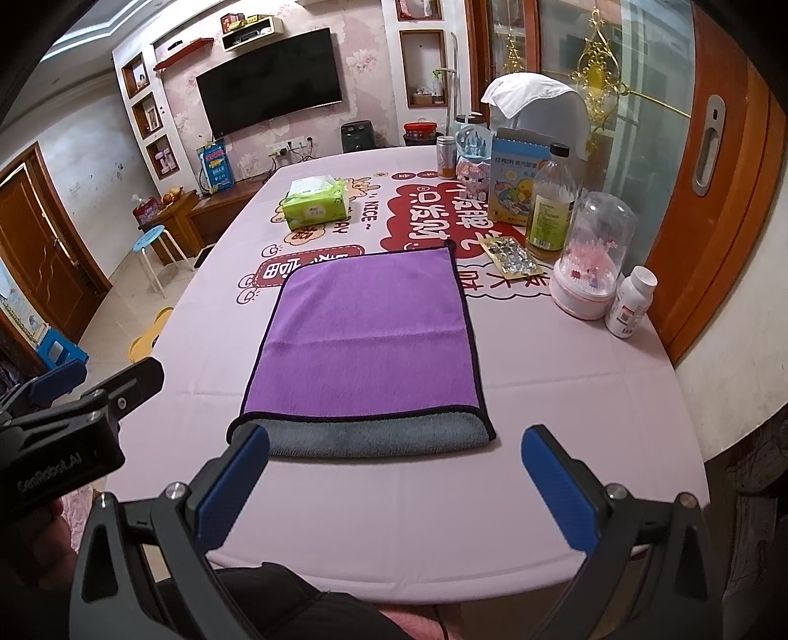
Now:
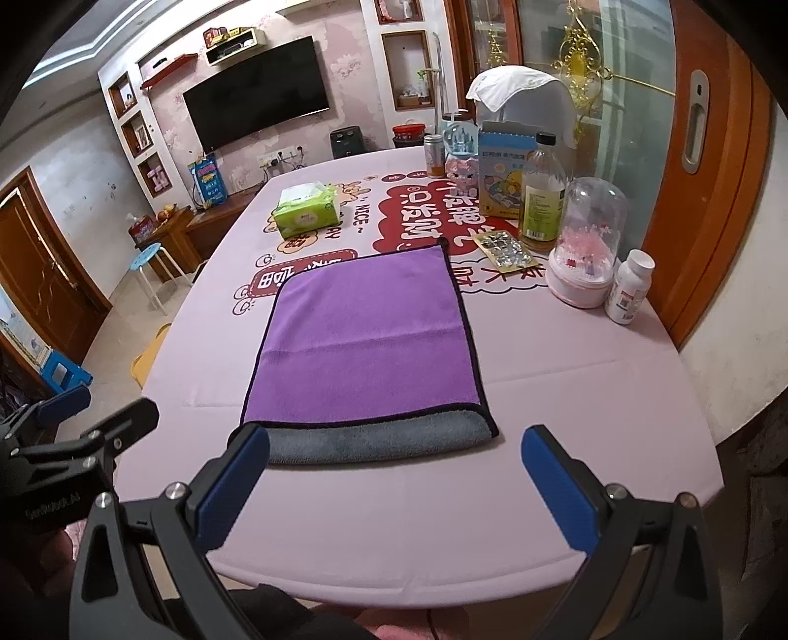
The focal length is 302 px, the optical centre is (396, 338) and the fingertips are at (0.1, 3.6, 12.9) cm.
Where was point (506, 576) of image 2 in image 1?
[497, 576]
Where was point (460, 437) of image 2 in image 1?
[458, 439]
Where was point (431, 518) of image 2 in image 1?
[426, 516]
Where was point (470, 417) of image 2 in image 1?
[469, 419]
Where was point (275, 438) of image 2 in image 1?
[275, 431]
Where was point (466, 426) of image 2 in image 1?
[465, 428]
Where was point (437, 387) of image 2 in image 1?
[438, 389]
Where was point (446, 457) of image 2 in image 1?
[444, 457]
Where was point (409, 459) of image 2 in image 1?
[407, 457]
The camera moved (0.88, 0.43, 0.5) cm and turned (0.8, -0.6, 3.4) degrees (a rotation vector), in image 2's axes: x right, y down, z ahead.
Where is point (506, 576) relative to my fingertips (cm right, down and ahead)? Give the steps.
Same point in image 1: (497, 576)
Lens distortion: significant, but it mostly cancels in the depth
With the camera's turn undone = (497, 576) rotated by (-0.8, 0.6, -3.4) degrees = (516, 577)
Disparity in x = 516 - 506 = 10 px
Pixels from centre = 516 - 396 = 120 px
Depth = (focal length * move right - pixels from centre * move ahead) / disparity = (302 * 0.88 - 120 * 0.5) / 10 = (265.76 - 60) / 10 = 205.76 / 10 = 20.6 cm
Right of the camera ≈ 10.5 cm
Down from the camera ≈ 22.7 cm
Offset = (right, down, depth) - fingertips = (10.5, 22.7, 20.6) - (0.1, 3.6, 12.9) = (10.4, 19.1, 7.7) cm
Between the fingers? no
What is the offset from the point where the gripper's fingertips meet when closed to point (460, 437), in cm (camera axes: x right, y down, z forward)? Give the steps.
Same point in image 1: (458, 439)
Lens distortion: small
With the camera's turn undone = (458, 439) rotated by (-0.8, 0.6, -3.4) degrees = (468, 440)
Disparity in x = 468 - 460 = 8 px, too small to triangulate
Depth ≈ 28.1 cm
Right of the camera ≈ 6.3 cm
Down from the camera ≈ 9.8 cm
Offset = (right, down, depth) - fingertips = (6.3, 9.8, 28.1) - (0.1, 3.6, 12.9) = (6.2, 6.2, 15.2) cm
Between the fingers? no
